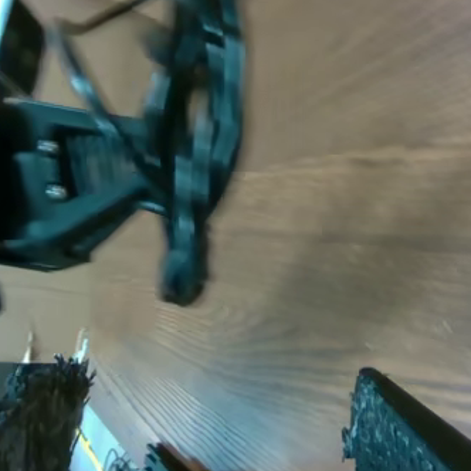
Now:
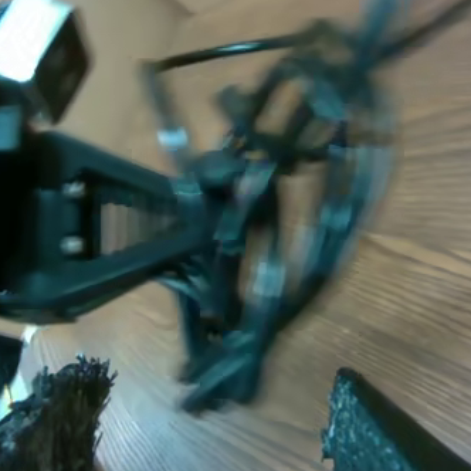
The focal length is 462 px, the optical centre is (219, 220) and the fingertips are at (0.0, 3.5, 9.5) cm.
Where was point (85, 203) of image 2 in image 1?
[61, 156]
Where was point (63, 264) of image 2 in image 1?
[52, 207]
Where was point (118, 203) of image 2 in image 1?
[88, 149]
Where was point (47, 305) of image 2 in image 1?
[51, 244]
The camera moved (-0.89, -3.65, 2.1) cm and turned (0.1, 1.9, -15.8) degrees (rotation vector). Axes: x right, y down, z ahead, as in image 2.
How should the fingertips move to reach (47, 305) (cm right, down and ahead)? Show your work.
Same point in image 1: (51, 244)
Lens distortion: small
Corrected for the turn = (51, 244) rotated by (-0.1, -1.9, 15.8) degrees = (33, 196)
Disparity in y = 196 - 305 = -109 px
Pixels from centre = 196 - 220 = -24 px
Depth = (focal length * move down - pixels from centre * move ahead) / disparity = (462 * (-3.65) - (-24) * 2.1) / (-109) = (-1686.3 - (-50.4)) / (-109) = -1635.9 / (-109) = 15.0 cm
Right of the camera = (x - centre x) * depth / focal length = (47 - 219) * 15.0 / 462 = -5.6 cm
Down from the camera = (y - centre y) * depth / focal length = (305 - 220) * 15.0 / 462 = 2.8 cm
Offset = (right, down, depth) - fingertips = (-5.6, 2.8, 15.0) - (0.0, 3.5, 9.5) = (-5.6, -0.7, 5.5) cm
Is that point where the fingertips would close? no
